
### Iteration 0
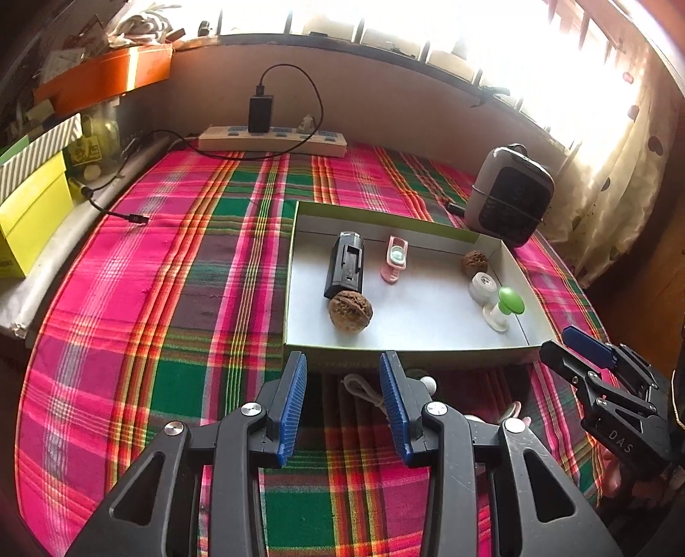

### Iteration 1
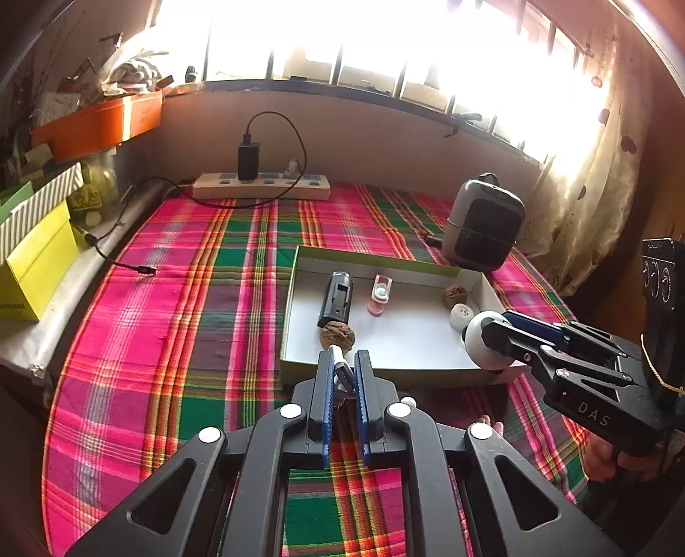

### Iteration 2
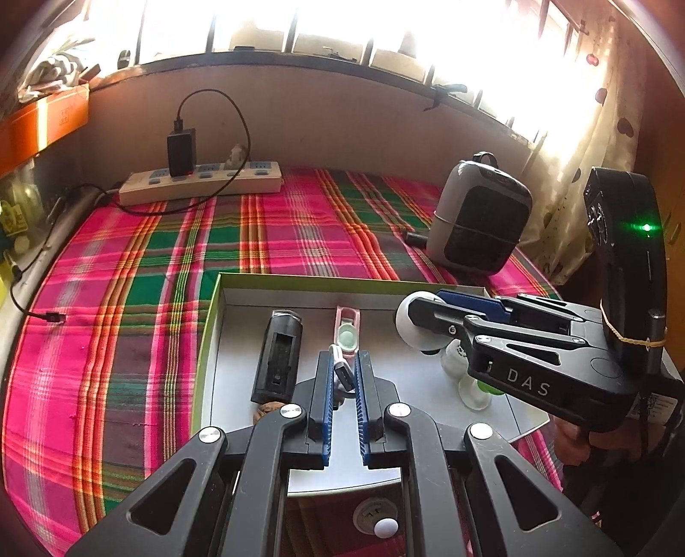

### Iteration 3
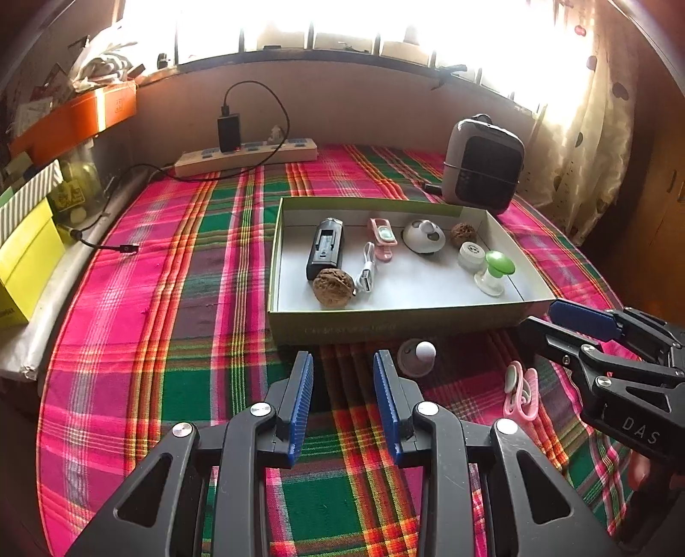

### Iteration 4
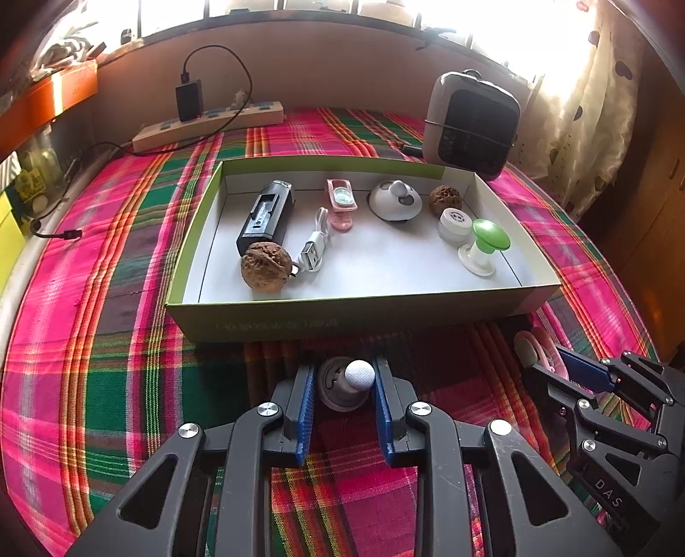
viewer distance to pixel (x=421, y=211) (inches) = 8.7
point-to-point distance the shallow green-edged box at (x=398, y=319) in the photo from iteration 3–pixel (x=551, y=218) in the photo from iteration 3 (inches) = 33.3
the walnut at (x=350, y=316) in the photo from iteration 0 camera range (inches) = 6.9
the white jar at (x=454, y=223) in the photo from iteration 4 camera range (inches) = 7.4
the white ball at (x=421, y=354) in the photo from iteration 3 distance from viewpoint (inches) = 5.7
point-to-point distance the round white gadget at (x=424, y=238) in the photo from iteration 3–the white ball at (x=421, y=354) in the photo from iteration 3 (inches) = 5.5
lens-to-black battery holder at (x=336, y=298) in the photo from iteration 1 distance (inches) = 9.8
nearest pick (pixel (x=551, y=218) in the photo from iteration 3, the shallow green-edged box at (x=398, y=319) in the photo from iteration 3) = shallow green-edged box at (x=398, y=319) in the photo from iteration 3
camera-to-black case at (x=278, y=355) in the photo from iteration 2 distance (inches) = 6.2
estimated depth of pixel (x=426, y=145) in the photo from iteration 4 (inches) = 10.7
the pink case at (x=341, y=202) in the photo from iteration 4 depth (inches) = 7.1
